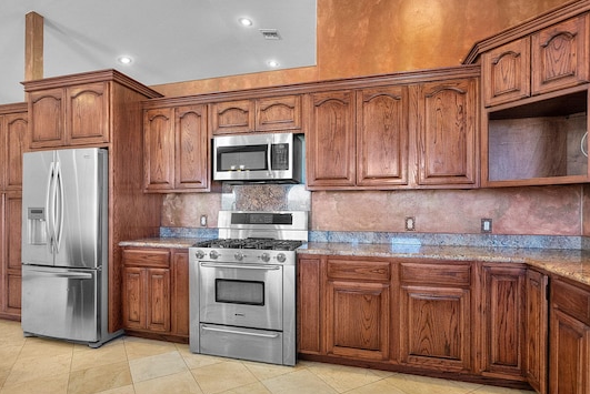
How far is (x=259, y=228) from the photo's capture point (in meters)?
3.49

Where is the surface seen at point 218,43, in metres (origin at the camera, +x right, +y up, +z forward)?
(-1.01, 1.99, 4.64)

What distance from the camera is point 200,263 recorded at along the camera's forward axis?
294cm

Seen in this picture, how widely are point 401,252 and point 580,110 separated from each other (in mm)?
1735

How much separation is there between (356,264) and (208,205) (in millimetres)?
1812

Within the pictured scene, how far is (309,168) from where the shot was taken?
3.17 metres

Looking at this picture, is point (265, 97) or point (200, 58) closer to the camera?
point (265, 97)

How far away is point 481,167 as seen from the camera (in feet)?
9.33

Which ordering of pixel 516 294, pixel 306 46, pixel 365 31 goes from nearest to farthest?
pixel 516 294, pixel 365 31, pixel 306 46

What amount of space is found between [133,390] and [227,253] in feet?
3.81

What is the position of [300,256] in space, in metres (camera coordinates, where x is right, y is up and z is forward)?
(0.04, -0.48, 2.80)

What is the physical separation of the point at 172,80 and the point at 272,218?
125 inches

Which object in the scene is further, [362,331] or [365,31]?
[365,31]

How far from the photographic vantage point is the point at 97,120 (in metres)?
3.20

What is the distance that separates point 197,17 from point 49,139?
2.16 m

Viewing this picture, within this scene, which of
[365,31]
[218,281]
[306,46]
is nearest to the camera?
[218,281]

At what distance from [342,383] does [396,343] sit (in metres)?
0.49

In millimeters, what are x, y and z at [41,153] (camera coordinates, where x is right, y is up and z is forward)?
(-2381, 406, 3191)

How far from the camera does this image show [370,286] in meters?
2.66

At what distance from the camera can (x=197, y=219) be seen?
3.79m

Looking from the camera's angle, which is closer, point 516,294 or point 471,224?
point 516,294

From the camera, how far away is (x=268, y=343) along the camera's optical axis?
2.76 m

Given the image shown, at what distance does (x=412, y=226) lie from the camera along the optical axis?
3.22 metres
